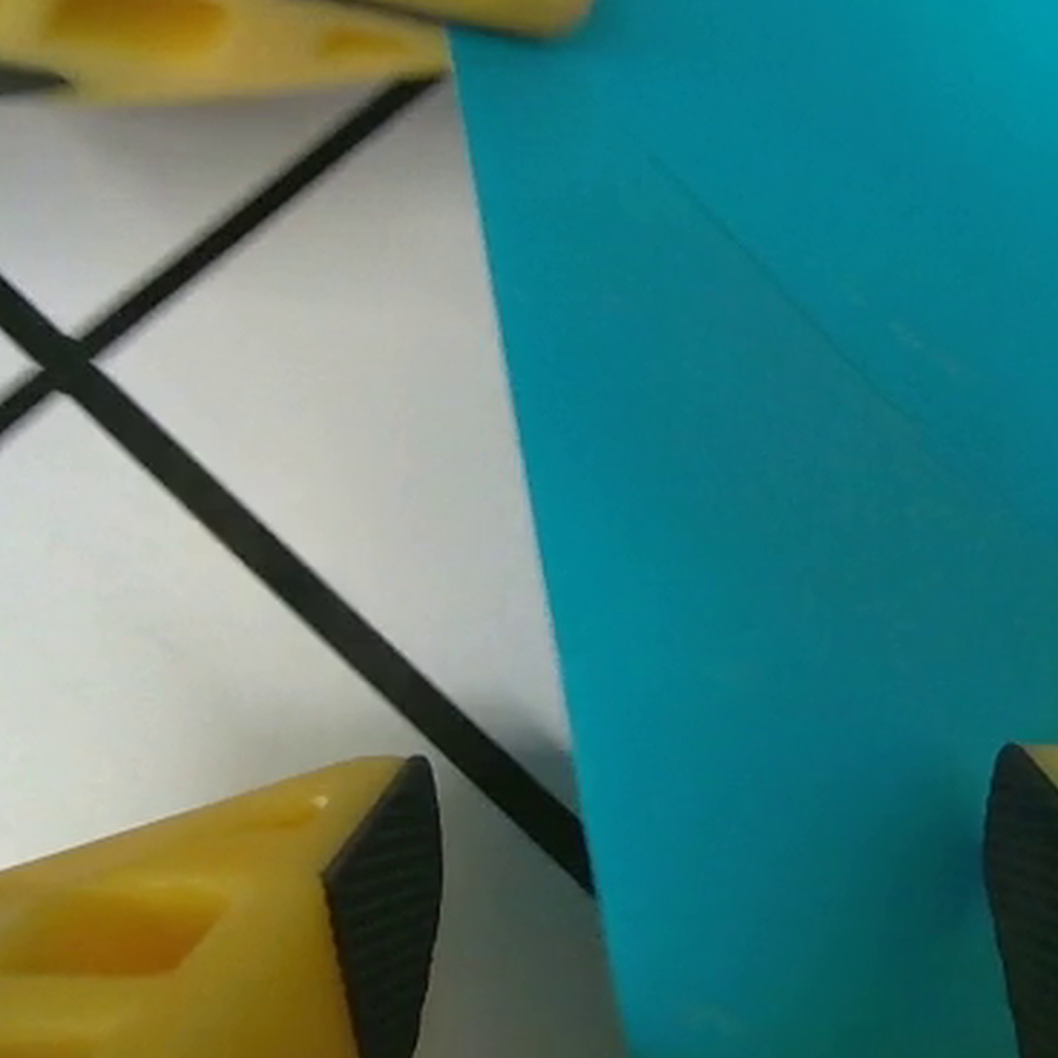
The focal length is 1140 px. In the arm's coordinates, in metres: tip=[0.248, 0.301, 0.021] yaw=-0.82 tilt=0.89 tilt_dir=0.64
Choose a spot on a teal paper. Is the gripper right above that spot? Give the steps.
Teal paper: pixel (907, 211)
Spot straight below the gripper: (705, 819)
Error right in the picture ~ 0.024 m
Error up in the picture ~ 0.062 m
Picture right, in the arm's axes = (cos(yaw), sin(yaw)) = (cos(-0.82), sin(-0.82)) = (0.682, -0.731)
Picture up, in the arm's axes = (-sin(yaw), cos(yaw)) = (0.731, 0.682)
Move = error right * picture right + error up * picture up = 0.024 * (0.682, -0.731) + 0.062 * (0.731, 0.682) = (0.062, 0.025) m
New position = tip + move = (0.248, 0.301) + (0.062, 0.025) = (0.310, 0.326) m
Length of the move = sqrt(0.062**2 + 0.025**2) = 0.067 m
Lined up (within 0.02 m)? 0.067 >= 0.02, so no
